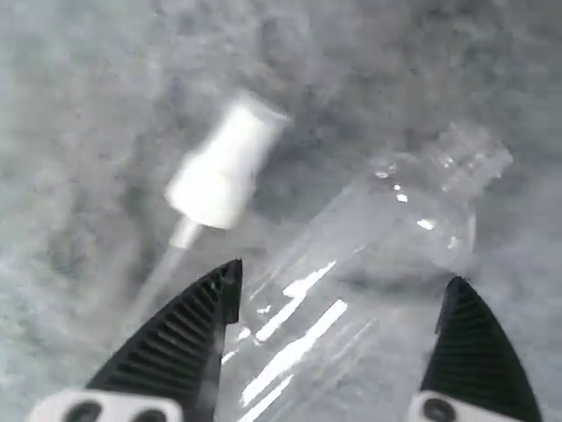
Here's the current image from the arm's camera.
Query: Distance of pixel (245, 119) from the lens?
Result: Roughly 0.133 m.
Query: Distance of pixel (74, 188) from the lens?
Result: Roughly 0.154 m.
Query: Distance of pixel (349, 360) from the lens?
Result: Roughly 0.153 m.
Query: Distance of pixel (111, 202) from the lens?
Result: Roughly 0.152 m.
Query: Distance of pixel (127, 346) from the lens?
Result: Roughly 0.090 m.
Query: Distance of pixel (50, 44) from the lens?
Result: Roughly 0.141 m.
